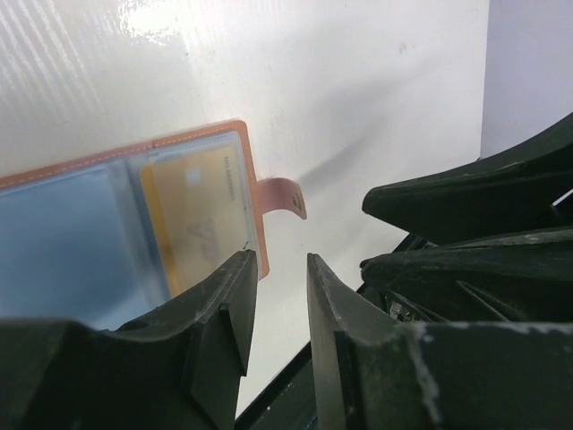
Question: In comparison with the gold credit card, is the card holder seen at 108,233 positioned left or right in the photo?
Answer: Left.

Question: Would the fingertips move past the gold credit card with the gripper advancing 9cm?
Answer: Yes.

